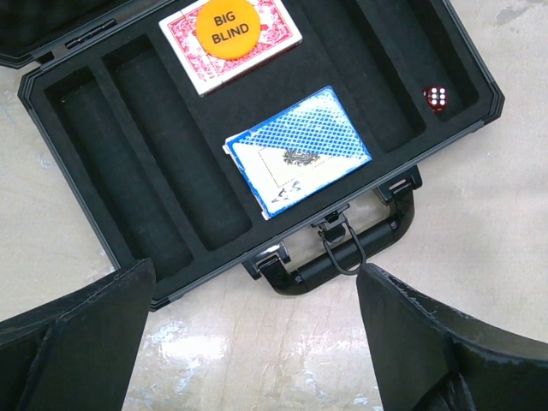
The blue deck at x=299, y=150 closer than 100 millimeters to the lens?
No
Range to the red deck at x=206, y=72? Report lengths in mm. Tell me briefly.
Maybe 281 millimeters.
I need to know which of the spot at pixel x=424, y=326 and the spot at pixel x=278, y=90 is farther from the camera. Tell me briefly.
the spot at pixel x=278, y=90
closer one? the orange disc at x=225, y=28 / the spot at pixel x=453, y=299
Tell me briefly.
It looks like the orange disc at x=225, y=28 is nearer.
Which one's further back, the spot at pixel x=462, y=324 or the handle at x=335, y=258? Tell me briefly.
It would be the handle at x=335, y=258.
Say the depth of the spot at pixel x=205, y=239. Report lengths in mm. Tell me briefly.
About 291 millimeters from the camera.
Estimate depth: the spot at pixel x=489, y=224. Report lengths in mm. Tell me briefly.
Around 345 millimeters.
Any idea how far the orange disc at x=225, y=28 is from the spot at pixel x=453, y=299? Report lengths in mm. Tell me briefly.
They're about 308 millimeters apart.
